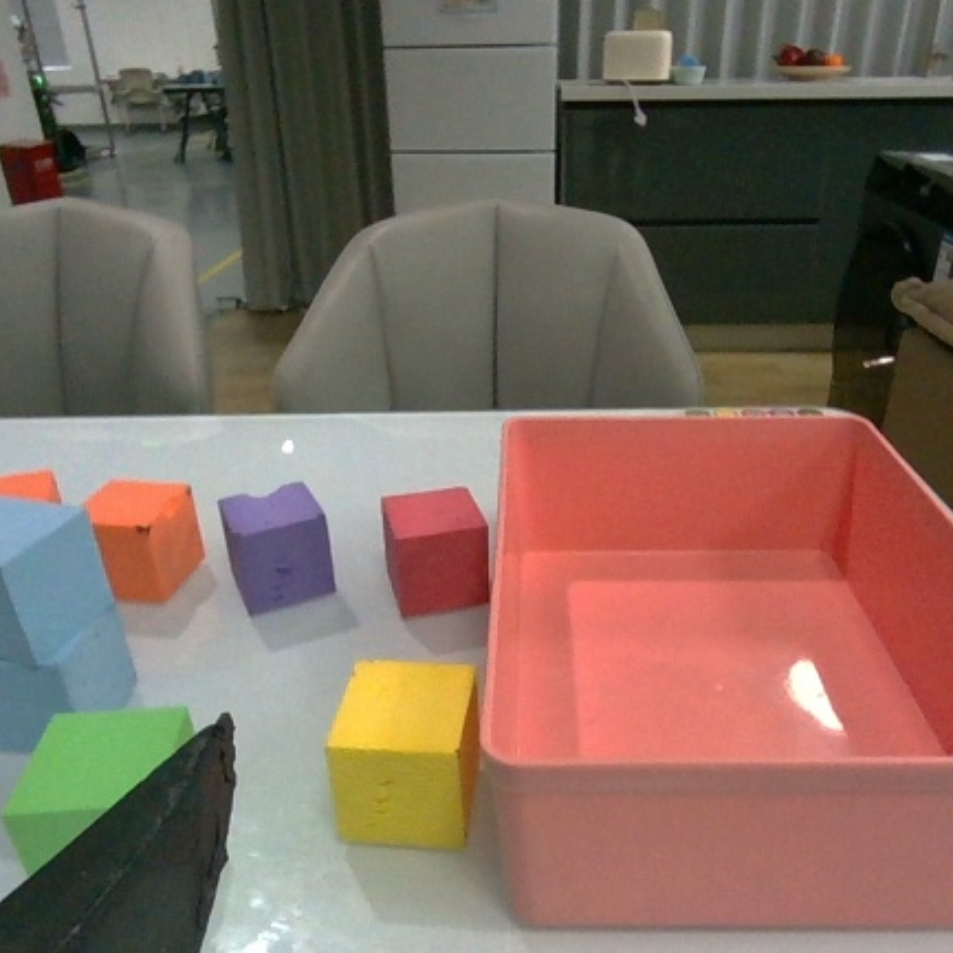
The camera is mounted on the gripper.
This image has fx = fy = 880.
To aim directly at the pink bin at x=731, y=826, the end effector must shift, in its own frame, down.
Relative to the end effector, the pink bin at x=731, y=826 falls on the right.
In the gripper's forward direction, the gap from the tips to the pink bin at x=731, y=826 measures 15.5cm.
